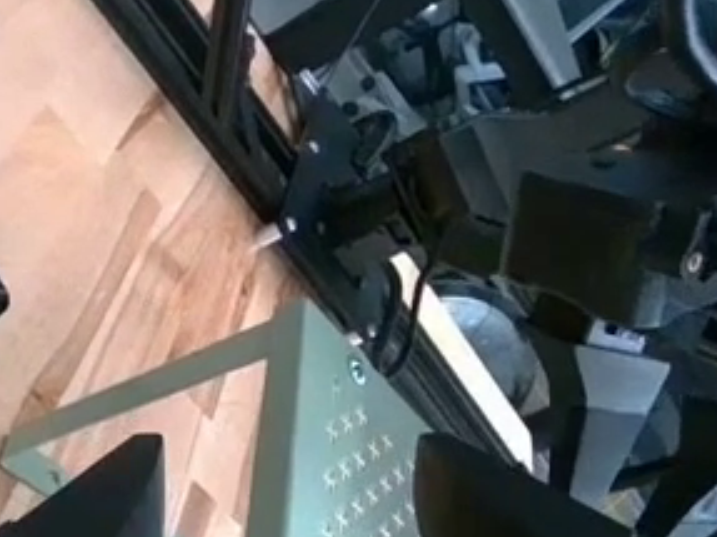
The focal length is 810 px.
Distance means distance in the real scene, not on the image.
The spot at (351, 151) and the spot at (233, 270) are 180 mm apart.
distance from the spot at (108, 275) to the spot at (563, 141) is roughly 276 mm
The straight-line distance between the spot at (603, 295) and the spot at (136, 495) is 146 mm.
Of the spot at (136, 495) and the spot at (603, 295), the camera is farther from the spot at (603, 295).
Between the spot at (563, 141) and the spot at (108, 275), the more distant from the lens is the spot at (563, 141).
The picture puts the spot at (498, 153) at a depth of 512 mm.
